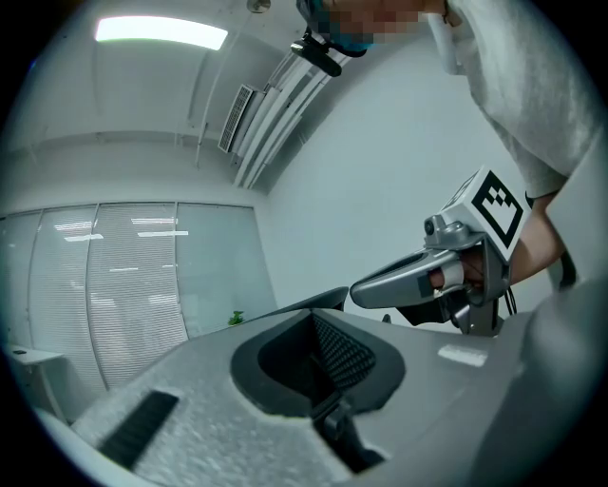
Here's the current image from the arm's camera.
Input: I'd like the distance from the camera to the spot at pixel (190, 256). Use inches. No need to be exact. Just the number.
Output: 31
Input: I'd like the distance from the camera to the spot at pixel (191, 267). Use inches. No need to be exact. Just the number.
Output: 31
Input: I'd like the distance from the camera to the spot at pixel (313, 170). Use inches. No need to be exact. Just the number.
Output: 33
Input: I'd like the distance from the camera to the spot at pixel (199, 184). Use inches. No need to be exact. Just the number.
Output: 38
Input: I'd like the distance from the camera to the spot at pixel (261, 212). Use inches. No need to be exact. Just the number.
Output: 47
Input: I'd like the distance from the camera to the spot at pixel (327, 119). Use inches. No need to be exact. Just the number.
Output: 28
